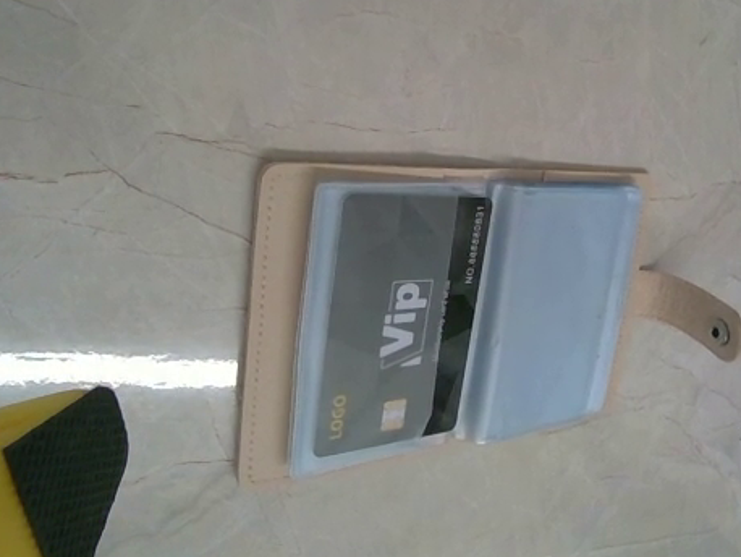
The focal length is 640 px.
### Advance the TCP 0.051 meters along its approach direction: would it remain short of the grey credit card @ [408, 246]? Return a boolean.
True

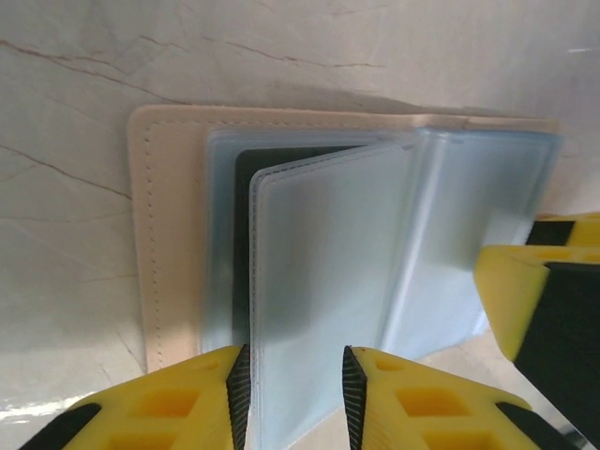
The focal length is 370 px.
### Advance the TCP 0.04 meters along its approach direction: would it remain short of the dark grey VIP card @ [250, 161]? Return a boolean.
False

